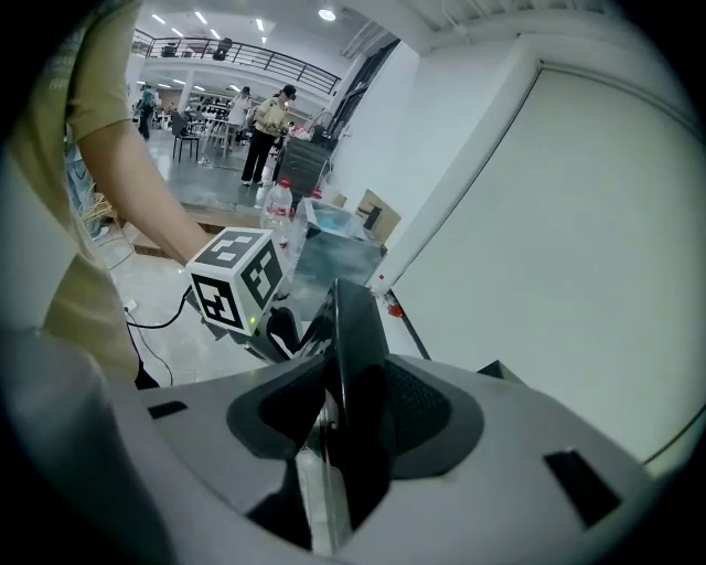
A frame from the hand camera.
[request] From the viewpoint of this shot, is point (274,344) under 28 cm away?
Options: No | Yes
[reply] Yes
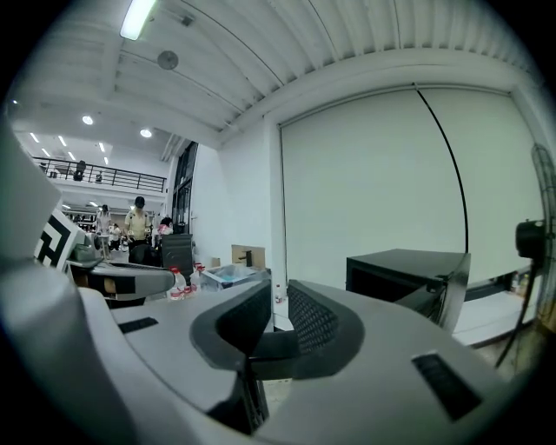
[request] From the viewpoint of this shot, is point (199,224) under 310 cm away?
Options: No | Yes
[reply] Yes
